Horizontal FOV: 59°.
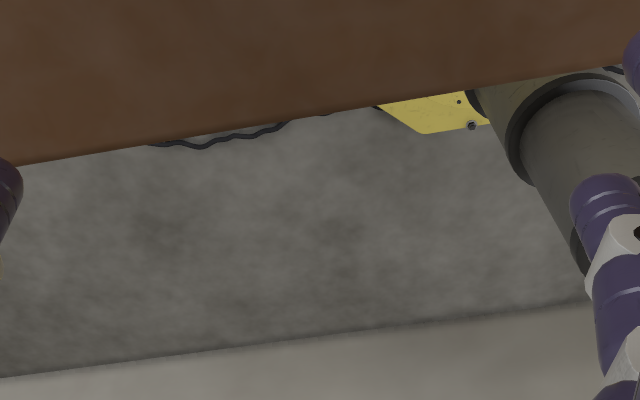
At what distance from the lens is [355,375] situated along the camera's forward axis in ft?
5.233

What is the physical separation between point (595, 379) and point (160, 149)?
48.35 inches

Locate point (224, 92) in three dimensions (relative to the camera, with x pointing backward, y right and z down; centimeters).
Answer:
(-38.7, -6.5, -7.3)

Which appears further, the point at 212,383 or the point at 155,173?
the point at 212,383

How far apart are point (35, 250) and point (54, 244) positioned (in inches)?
2.35

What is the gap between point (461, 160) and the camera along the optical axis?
4.483 feet

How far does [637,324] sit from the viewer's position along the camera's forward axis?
0.153 meters

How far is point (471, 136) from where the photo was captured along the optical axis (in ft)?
4.356

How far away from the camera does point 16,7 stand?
1.156ft

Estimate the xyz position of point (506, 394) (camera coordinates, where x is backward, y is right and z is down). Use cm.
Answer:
(-146.4, 48.0, 50.0)

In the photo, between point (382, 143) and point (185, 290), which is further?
point (185, 290)

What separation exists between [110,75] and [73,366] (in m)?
1.677

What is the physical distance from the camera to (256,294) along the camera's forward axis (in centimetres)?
162.4

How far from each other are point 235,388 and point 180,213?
0.551 meters

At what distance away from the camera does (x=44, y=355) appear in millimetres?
1770

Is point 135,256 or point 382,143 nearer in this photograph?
point 382,143

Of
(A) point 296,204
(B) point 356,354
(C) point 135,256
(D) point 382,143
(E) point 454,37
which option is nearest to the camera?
(E) point 454,37

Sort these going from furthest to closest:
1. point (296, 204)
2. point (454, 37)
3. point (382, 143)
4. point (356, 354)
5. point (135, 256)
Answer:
point (356, 354), point (135, 256), point (296, 204), point (382, 143), point (454, 37)

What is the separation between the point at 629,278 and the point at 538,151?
477mm

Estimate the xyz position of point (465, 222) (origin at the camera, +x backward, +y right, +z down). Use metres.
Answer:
(-1.478, 0.378, 0.058)

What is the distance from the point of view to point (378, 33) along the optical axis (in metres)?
0.364

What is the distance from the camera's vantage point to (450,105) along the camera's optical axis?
1.103 metres

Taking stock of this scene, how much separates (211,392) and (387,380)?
50.7cm
